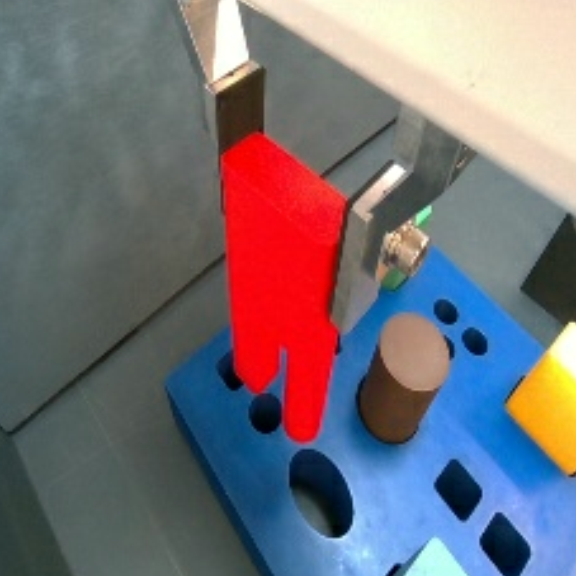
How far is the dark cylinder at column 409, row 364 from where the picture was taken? I'd estimate 222 mm.
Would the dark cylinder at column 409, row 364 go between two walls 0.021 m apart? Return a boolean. false
